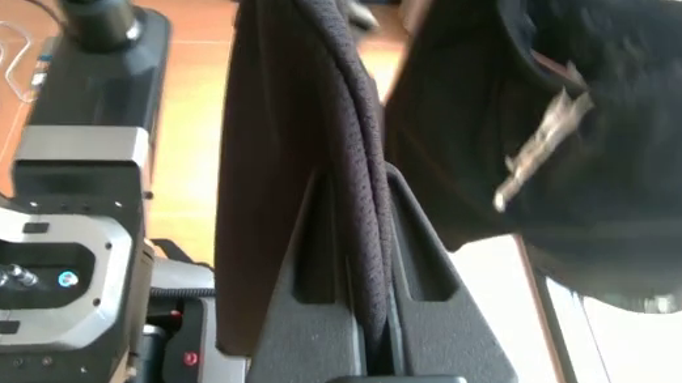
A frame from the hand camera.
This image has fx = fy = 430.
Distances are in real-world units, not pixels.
The distance from the point at [202, 120] to the point at [572, 174] is 135.2 centimetres.
Relative to the camera, the point at [611, 228] sits at a depth of 49.7 centimetres.
The camera is separated from the point at [71, 113] by 49.9 centimetres.
Seen from the camera, of the point at [202, 120] and the point at [677, 328] the further one is the point at [202, 120].
